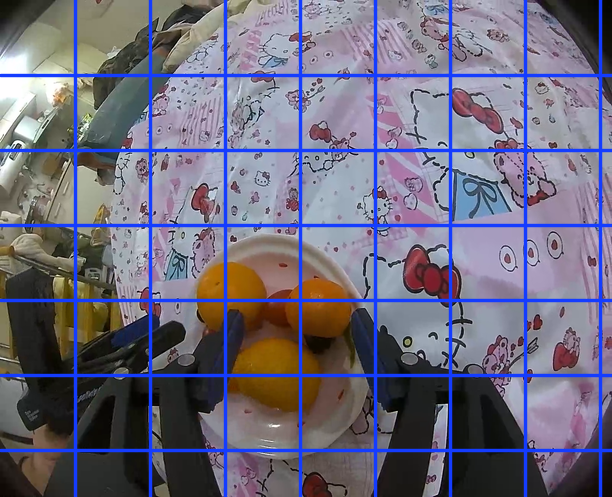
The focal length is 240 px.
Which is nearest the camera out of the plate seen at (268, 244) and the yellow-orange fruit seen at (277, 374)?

the yellow-orange fruit

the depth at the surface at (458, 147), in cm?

14.3 cm

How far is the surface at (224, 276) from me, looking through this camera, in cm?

18.7 cm

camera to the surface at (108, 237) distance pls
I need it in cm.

151.7 cm

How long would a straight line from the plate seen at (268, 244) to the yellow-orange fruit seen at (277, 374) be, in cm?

11.0 cm

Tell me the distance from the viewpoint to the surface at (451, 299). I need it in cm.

12.7 cm

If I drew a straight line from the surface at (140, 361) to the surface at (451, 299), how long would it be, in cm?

21.1 cm

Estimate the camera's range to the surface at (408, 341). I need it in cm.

13.9 cm

